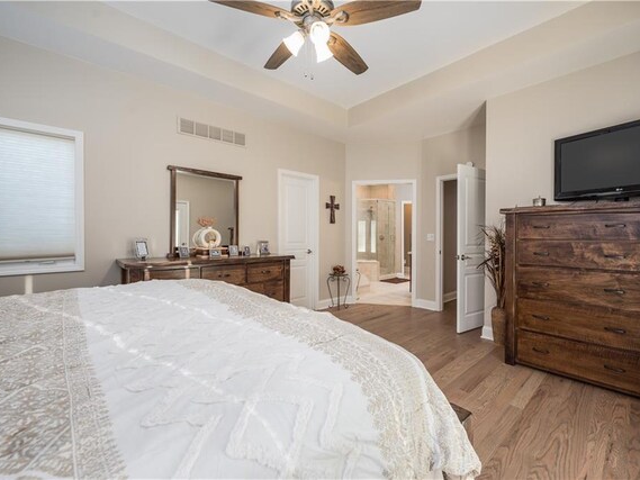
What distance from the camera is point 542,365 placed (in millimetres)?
2453

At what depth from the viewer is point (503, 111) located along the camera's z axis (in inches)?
125

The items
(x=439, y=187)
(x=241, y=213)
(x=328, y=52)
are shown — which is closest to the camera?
(x=328, y=52)

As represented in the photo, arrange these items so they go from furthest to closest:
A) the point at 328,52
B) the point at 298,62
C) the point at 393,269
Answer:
the point at 393,269
the point at 298,62
the point at 328,52

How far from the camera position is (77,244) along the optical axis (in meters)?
2.81

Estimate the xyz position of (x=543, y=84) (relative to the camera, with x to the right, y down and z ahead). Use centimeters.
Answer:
(222, -154, 289)

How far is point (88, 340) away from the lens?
0.97m

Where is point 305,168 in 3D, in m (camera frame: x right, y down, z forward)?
(-0.21, -1.09, 4.58)

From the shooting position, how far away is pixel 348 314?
450cm

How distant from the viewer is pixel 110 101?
2.98 m

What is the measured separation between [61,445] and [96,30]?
3.11 m

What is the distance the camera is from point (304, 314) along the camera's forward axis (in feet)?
4.02

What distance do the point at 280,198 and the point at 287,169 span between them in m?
0.44

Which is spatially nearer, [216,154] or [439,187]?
[216,154]

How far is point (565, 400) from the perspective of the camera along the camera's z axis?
2.06 metres

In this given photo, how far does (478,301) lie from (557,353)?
4.71 feet

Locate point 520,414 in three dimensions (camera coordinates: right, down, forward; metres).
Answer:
(1.33, 1.15, 1.93)

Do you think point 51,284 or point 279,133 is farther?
point 279,133

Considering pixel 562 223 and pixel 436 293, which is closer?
pixel 562 223

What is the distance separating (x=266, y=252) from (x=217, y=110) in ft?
5.96

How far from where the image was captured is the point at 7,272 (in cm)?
254

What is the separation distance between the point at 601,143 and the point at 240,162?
3675 mm

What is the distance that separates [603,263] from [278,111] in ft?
11.8
